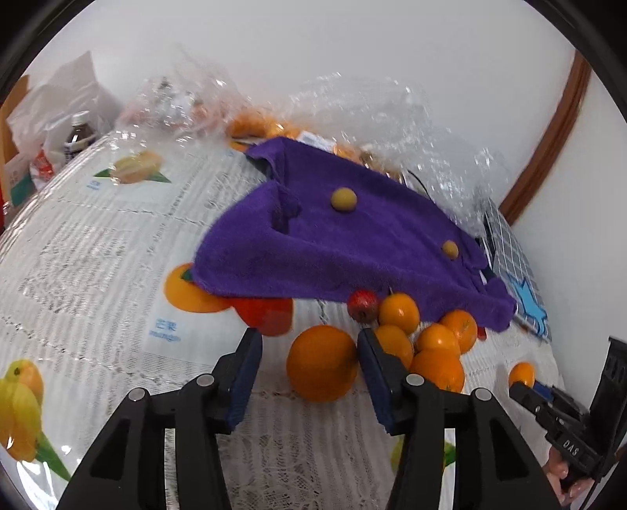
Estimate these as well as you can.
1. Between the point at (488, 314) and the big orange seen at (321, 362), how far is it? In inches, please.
Estimated: 9.4in.
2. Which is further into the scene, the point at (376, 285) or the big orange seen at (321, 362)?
The point at (376, 285) lies farther out.
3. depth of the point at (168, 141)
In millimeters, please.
Looks like 207mm.
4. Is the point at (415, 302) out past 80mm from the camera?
Yes.
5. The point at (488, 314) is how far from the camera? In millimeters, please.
About 224mm.
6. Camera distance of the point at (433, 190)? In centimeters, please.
The point at (433, 190) sits about 35.5cm away.
